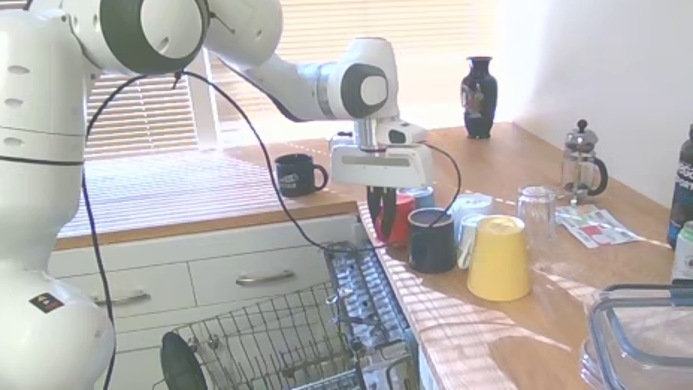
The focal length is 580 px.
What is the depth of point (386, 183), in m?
1.03
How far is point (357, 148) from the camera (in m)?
1.04
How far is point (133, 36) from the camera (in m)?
0.54
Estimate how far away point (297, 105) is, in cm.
94.1
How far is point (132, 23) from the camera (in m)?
0.53
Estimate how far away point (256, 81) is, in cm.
88.4
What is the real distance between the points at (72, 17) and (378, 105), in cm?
47.3
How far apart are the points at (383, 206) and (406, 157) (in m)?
0.11
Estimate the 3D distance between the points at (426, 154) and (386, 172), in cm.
7.9
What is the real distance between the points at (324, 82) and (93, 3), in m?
0.40
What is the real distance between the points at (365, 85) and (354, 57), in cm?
5.6
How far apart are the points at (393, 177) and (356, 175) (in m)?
0.08
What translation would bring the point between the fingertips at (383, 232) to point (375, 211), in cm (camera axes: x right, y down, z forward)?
-1.4, -3.9, -1.8
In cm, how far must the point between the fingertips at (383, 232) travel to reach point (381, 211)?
4.6
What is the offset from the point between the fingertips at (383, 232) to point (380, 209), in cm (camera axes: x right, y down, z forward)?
-0.6, -4.1, -2.5
